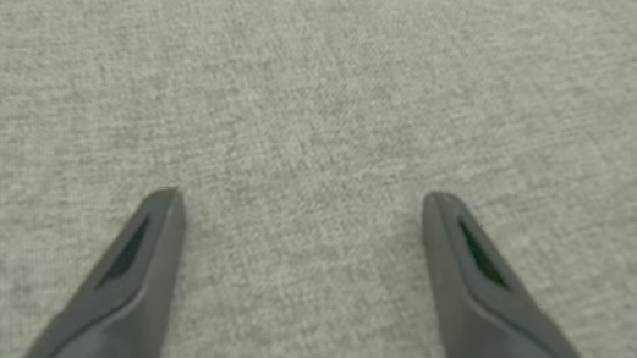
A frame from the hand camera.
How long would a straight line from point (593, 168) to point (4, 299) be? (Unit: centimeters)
10 centimeters

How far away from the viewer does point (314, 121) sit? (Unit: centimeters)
11 centimeters

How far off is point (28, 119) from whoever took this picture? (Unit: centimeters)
11 centimeters

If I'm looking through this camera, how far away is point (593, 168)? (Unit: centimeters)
11 centimeters

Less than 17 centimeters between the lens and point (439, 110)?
Yes

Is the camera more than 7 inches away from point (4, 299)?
No

